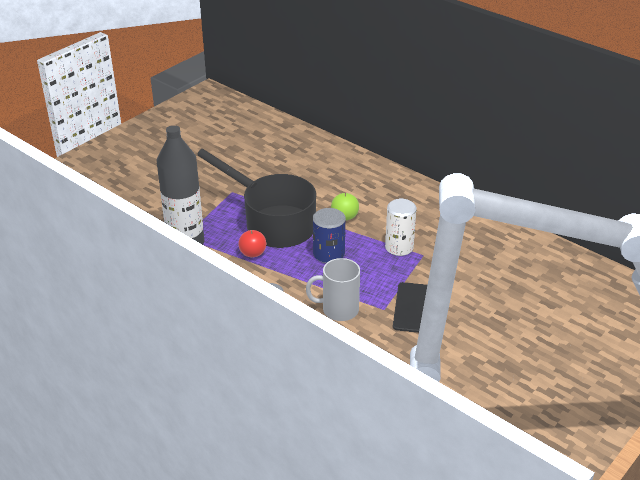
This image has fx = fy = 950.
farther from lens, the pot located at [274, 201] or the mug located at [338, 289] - The pot.
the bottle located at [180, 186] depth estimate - 6.9 feet.
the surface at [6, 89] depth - 15.1 feet.
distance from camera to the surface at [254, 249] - 7.1 feet.
